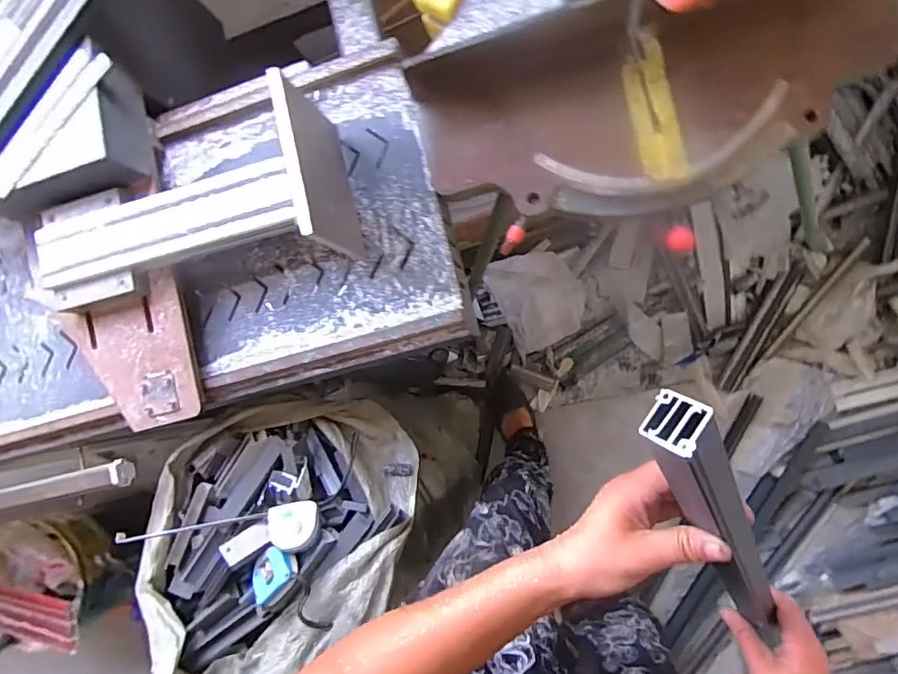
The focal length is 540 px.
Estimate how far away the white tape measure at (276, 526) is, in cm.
77.6
